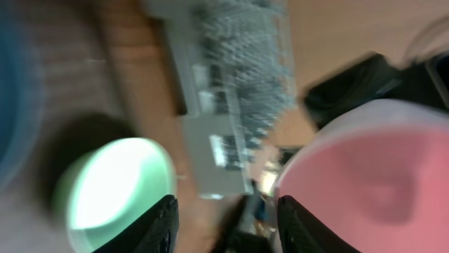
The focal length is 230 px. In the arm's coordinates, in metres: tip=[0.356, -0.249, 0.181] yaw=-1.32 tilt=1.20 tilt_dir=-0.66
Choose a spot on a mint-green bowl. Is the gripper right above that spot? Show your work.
Mint-green bowl: at (121, 178)
Spot straight below the gripper: (9, 183)
Gap right in the image ≈ 0.101 m
Gap up in the image ≈ -0.001 m
Image right, in the arm's axes = (cos(yaw), sin(yaw)) = (cos(-1.32), sin(-1.32)) = (0.248, -0.969)
Image up, in the arm's axes = (-sin(yaw), cos(yaw)) = (0.969, 0.248)
Move = gap right × image right + gap up × image up = 0.101 × (0.248, -0.969) + (-0.001) × (0.969, 0.248) = (0.024, -0.098) m
Target = tip + move = (0.356, -0.249) + (0.024, -0.098) = (0.380, -0.347) m
Distance to move = √(0.024² + (-0.098)²) = 0.101 m
Lined up (within 0.02 m)? 0.101 ≥ 0.02, so no
